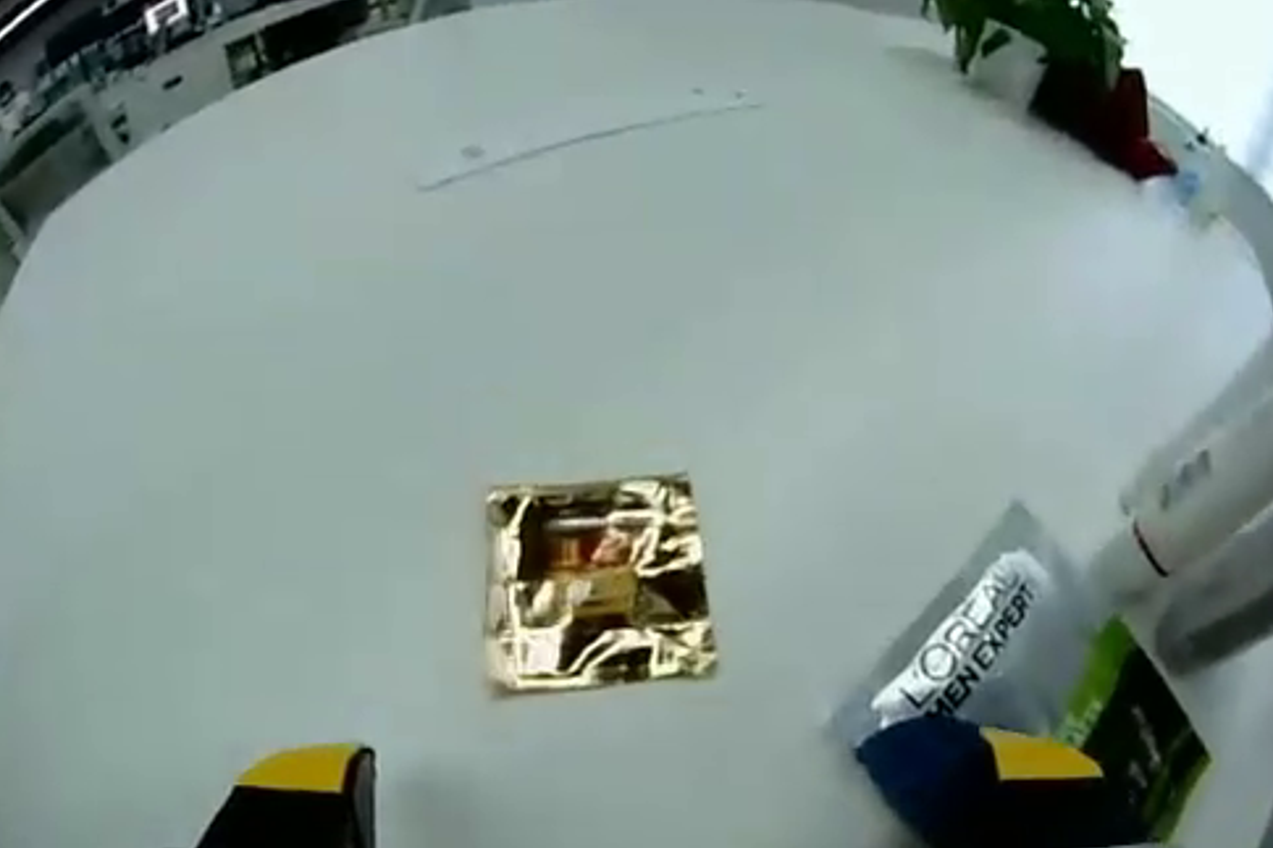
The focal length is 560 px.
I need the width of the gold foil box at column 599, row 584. 0.063 metres wide.
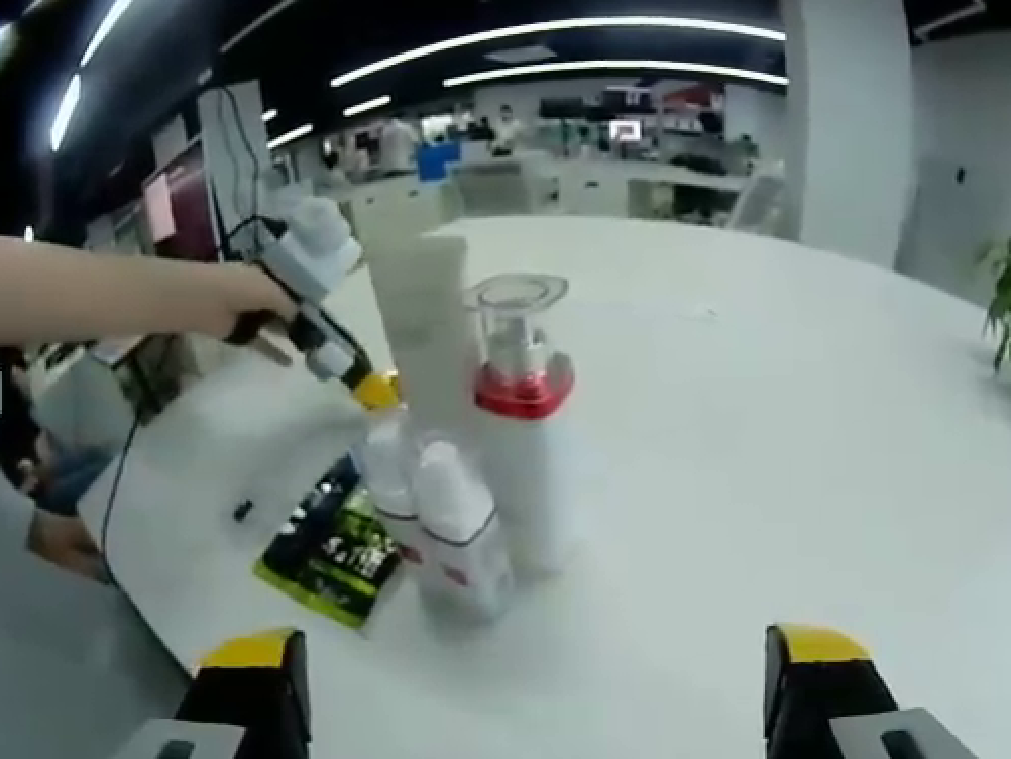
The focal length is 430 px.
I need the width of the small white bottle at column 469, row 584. 0.032 metres wide.
